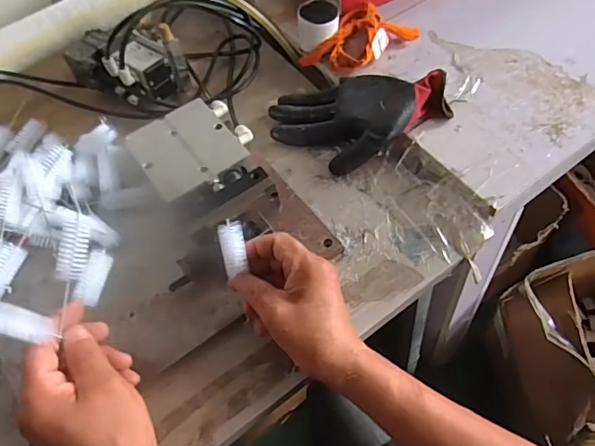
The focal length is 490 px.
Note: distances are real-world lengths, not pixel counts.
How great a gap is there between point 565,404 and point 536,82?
21.53 inches

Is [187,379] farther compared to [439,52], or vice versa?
[439,52]

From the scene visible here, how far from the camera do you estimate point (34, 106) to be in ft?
2.239

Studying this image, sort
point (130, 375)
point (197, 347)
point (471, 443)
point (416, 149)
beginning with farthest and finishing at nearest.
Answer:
1. point (416, 149)
2. point (197, 347)
3. point (130, 375)
4. point (471, 443)

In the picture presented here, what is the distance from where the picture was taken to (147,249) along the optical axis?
52.1 centimetres

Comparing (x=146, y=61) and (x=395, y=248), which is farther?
(x=146, y=61)

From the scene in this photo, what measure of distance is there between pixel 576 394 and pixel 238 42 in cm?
75.5

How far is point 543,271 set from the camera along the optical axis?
0.813 m

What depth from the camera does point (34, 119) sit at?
2.167ft

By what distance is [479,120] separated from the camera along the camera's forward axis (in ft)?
1.785

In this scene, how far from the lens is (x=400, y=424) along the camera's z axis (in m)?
0.365

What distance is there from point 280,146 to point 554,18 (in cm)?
42.6

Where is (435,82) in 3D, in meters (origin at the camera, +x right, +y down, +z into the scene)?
(0.157, -0.158, 0.542)

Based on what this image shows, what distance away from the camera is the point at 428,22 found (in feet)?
2.245

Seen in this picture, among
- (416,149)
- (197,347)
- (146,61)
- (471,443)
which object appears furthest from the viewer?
(146,61)

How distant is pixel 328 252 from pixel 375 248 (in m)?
0.048

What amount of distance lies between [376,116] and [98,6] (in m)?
0.393

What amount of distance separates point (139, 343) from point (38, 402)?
0.127m

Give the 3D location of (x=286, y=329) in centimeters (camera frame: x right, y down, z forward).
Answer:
(-0.7, 8.4, 38.4)

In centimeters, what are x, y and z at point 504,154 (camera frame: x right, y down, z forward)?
(22.6, -7.4, 51.3)

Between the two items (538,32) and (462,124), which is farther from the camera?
(538,32)

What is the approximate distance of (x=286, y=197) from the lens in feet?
1.748

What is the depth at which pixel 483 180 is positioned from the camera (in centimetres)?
49.9
